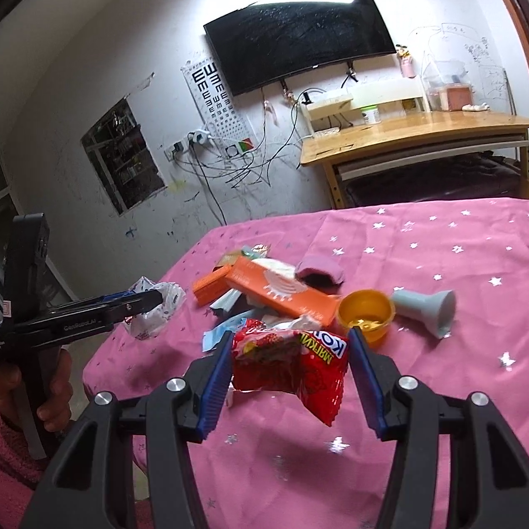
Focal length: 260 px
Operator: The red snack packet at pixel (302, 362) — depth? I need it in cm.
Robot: 10.5cm
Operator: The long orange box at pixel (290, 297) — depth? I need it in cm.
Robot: 19.5cm
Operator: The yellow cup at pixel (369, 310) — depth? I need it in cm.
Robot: 19.2cm
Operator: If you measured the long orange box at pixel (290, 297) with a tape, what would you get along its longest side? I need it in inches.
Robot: 3.6in
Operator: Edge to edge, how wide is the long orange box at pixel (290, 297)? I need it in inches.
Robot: 1.0in
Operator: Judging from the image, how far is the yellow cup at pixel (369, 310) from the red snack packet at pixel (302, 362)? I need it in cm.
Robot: 10.4cm
